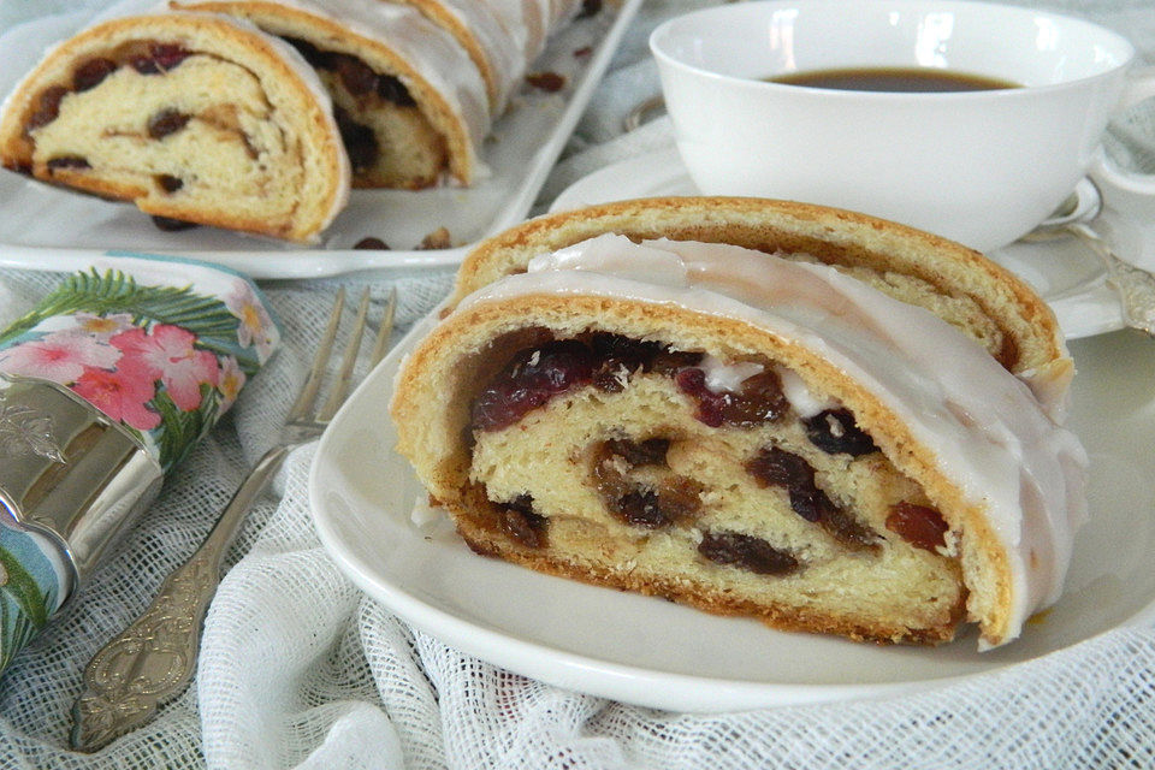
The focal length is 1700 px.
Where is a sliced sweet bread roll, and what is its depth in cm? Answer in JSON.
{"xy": [747, 427], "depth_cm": 29.1}
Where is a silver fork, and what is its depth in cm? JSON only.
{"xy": [197, 580], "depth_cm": 32.7}
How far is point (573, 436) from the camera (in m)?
0.307
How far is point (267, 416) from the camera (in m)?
0.387
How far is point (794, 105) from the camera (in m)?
0.356
